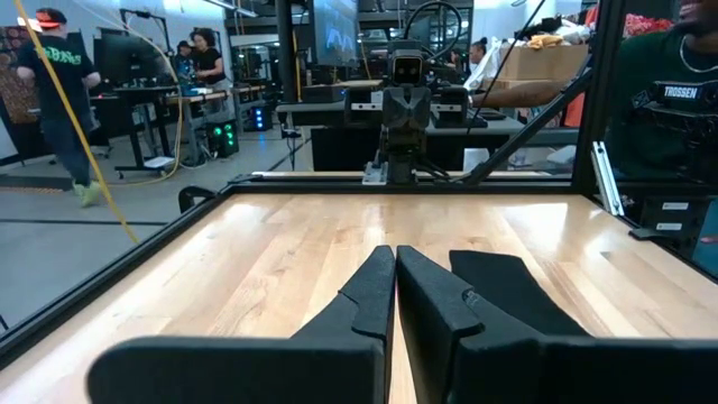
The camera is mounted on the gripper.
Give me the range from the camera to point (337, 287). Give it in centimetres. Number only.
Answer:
45.5
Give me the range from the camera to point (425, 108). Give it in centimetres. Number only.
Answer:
57.9
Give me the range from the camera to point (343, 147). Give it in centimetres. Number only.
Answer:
139.9
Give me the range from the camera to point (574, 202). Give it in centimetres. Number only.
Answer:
70.6
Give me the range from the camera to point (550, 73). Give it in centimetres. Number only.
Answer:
188.2
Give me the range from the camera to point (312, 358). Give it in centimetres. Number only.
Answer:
3.5
